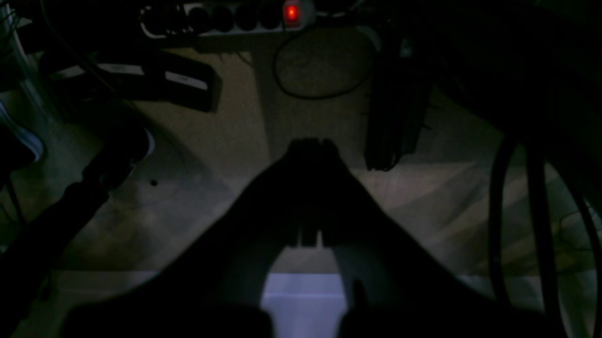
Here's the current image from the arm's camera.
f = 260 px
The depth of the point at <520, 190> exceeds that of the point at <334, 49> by 23.3 cm.
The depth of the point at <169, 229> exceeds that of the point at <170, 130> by 29.3 cm.
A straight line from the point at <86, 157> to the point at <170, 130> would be 34.4 cm long.
